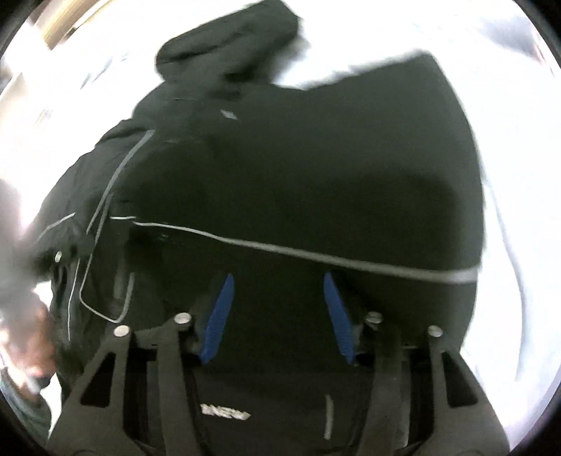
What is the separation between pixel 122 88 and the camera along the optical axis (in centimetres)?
37.4

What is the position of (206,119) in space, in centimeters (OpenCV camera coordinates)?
(-8.6, -12.9, 23.3)

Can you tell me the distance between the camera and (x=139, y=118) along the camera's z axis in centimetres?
26.6

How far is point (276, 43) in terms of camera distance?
229 mm

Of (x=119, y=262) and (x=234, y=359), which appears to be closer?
(x=234, y=359)

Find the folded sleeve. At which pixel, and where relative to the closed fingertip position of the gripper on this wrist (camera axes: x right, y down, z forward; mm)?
(96,181), offset (-309, -110, 139)

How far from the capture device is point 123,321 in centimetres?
19.4

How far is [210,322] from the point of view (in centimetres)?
8.0

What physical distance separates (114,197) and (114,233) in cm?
5.6

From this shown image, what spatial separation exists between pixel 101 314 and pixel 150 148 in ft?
0.80

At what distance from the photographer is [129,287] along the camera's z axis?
208 mm

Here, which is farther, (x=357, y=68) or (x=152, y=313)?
(x=357, y=68)

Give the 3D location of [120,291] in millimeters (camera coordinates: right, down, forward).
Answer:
(-195, 84, 208)

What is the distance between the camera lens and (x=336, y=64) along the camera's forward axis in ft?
0.84

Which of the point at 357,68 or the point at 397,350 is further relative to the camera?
the point at 357,68

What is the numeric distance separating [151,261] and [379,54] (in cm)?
44.5

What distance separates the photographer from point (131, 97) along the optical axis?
349 mm

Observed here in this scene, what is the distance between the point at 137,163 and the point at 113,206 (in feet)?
0.24
